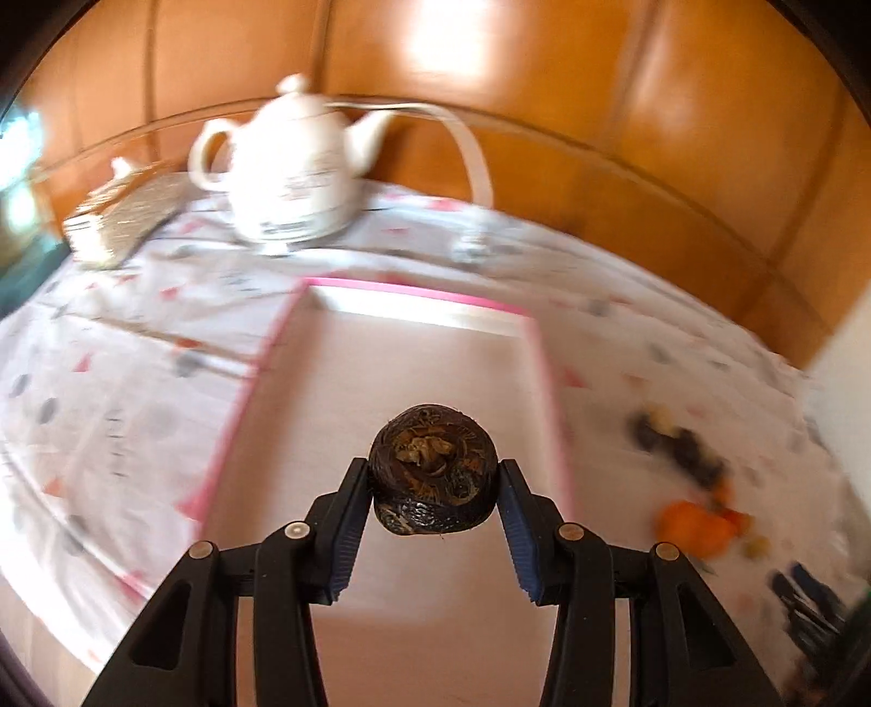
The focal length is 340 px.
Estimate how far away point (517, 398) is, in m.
0.24
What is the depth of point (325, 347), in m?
0.24
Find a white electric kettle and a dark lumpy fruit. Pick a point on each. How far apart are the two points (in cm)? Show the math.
White electric kettle: pixel (292, 185), depth: about 26.3 cm
Dark lumpy fruit: pixel (434, 477), depth: about 9.6 cm
Gap in the image plane: about 25.5 cm
Depth gap = 26.3 - 9.6 = 16.7 cm
Distance = sqrt(gap in the image plane^2 + depth gap^2) = sqrt(25.5^2 + 16.7^2) = 30.5 cm
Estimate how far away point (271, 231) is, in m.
0.30
